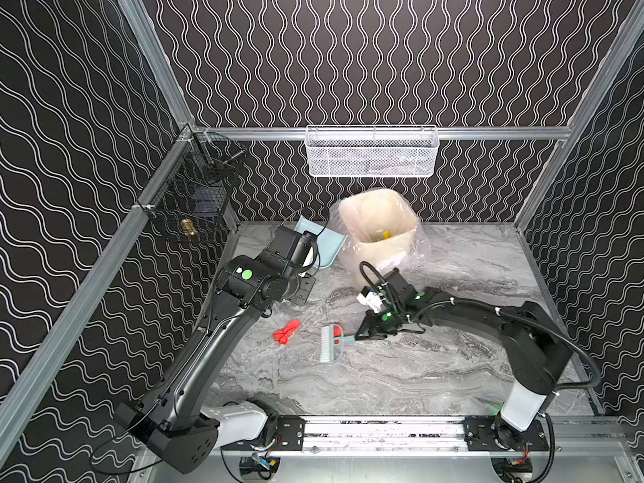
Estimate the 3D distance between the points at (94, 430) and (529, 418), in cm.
88.1
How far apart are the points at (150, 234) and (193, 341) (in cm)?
51.8
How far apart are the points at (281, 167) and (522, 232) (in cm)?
100.4
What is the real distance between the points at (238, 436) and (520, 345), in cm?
53.7
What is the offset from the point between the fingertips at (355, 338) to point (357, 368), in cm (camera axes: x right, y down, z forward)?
0.4, 9.7, 3.4
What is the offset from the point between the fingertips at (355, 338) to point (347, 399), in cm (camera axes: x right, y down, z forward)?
-2.1, 16.1, -1.3
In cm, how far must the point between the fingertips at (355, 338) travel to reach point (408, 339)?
18.6
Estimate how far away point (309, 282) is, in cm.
62.4
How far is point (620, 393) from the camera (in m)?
0.772
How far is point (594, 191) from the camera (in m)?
0.860
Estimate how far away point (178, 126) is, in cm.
91.1
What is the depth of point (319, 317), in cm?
97.2
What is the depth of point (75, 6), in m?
0.573
